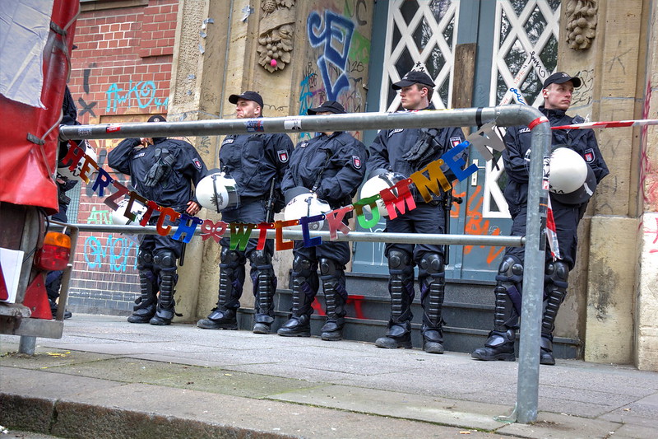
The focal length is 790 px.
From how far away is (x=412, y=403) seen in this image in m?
3.67

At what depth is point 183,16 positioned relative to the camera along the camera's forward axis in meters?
9.15

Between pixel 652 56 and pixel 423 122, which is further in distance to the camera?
pixel 652 56

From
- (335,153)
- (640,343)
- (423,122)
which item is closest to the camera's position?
(423,122)

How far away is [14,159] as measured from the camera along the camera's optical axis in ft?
11.4

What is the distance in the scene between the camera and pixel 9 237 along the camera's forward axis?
3.48m

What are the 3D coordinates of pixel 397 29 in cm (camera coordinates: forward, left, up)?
(962, -83, 231)

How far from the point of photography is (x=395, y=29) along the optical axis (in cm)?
965

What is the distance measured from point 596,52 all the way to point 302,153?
2.86 metres

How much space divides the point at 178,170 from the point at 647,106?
182 inches

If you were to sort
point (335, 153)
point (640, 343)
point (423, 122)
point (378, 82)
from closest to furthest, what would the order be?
point (423, 122), point (640, 343), point (335, 153), point (378, 82)

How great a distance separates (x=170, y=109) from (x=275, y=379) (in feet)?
18.6

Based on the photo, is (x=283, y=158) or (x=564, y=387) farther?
(x=283, y=158)

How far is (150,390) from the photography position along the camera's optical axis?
3729 mm

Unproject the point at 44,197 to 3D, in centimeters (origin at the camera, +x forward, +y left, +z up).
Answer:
(360, 129, 10)

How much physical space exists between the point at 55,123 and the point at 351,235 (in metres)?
1.59

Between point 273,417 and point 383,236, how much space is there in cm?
123

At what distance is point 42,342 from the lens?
542cm

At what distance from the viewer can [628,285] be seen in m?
6.70

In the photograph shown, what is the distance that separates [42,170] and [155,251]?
492cm

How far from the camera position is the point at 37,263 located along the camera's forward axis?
12.0 ft

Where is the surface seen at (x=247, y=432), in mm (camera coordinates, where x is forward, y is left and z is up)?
(3064, 313, -823)

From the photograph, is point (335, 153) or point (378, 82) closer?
point (335, 153)
